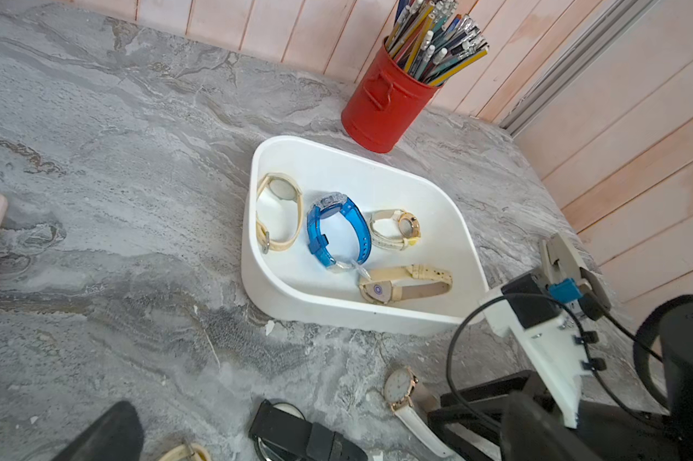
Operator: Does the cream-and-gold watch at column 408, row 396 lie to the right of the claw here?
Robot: Yes.
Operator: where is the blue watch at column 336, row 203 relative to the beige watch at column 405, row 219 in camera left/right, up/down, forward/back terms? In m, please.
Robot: 0.082 m to the left; 0.017 m up; 0.053 m back.
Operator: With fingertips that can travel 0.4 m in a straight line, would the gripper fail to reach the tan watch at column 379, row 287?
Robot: No.
